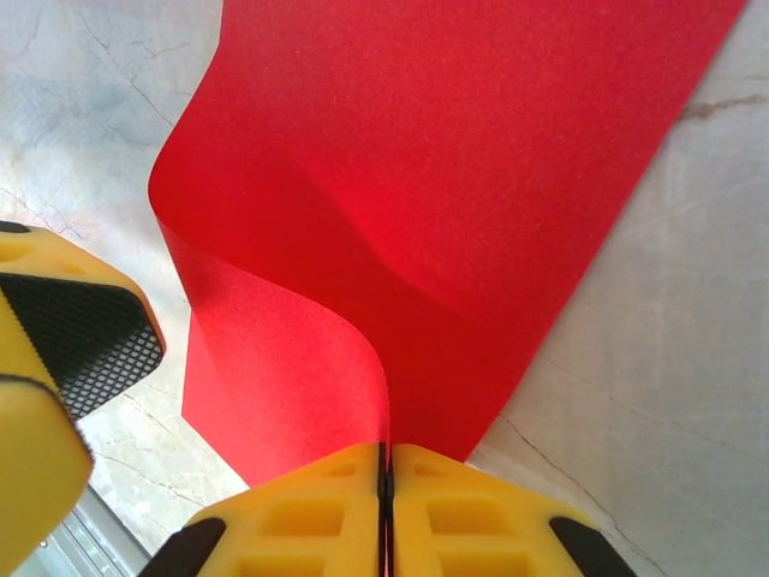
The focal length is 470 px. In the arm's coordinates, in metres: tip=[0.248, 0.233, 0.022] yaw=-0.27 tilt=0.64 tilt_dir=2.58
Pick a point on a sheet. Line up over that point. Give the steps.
Sheet: at (397, 241)
Spot straight below the gripper: (412, 444)
Error right in the image ~ -0.006 m
Error up in the image ~ 0.043 m
Image right, in the arm's axes = (cos(yaw), sin(yaw)) = (cos(-0.27), sin(-0.27)) = (0.964, -0.267)
Image up, in the arm's axes = (-sin(yaw), cos(yaw)) = (0.267, 0.964)
Move = error right * image right + error up * image up = -0.006 * (0.964, -0.267) + 0.043 * (0.267, 0.964) = (0.006, 0.043) m
New position = tip + move = (0.248, 0.233) + (0.006, 0.043) = (0.254, 0.276) m
Length of the move = sqrt(0.006**2 + 0.043**2) = 0.043 m
Lined up already (within 0.02 m)? 0.043 >= 0.02, so no
